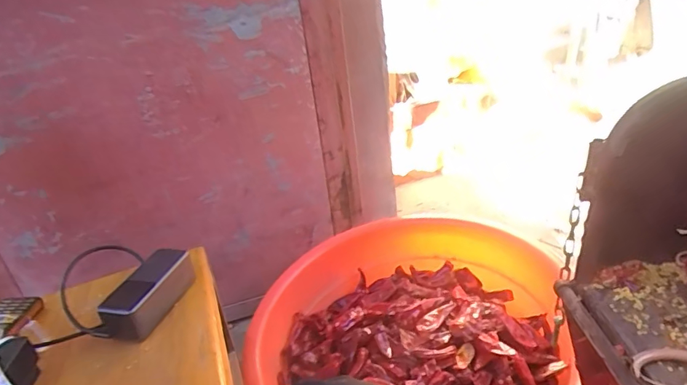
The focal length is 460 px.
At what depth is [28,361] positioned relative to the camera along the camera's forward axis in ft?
1.700

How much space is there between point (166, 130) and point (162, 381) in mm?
519

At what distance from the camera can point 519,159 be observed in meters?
1.592

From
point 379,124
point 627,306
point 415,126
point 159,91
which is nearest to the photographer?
point 627,306

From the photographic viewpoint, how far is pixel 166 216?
37.69 inches

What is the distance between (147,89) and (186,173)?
178 millimetres

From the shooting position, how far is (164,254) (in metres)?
0.606

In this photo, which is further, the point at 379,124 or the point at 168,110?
the point at 379,124

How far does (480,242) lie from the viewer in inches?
38.01

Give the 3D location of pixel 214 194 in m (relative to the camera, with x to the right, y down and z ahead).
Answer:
(-0.276, 0.005, 0.973)

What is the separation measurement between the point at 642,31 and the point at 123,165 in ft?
7.658

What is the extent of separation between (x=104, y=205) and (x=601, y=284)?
2.794 ft

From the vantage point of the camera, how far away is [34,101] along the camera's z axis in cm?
78.0

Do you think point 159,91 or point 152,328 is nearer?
point 152,328

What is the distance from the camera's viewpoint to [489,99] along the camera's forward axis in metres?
1.497

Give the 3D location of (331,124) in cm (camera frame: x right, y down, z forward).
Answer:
(-2.7, -14.8, 100.3)

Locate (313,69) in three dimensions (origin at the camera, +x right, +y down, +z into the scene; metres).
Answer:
(-0.060, -0.250, 0.928)

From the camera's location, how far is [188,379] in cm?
48.7

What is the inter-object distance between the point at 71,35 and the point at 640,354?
907 millimetres

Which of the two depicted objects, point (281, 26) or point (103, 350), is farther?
point (281, 26)

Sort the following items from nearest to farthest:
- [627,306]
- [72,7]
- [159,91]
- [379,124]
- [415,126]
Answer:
1. [627,306]
2. [72,7]
3. [159,91]
4. [379,124]
5. [415,126]

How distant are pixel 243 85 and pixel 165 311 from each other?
0.483m

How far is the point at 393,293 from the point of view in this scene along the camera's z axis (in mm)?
956
